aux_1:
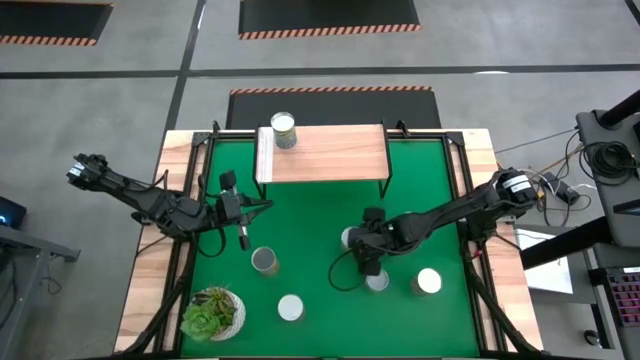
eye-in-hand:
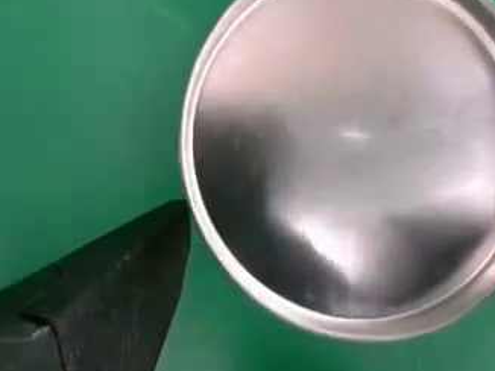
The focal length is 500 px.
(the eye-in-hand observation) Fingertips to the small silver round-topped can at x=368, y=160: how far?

20 millimetres

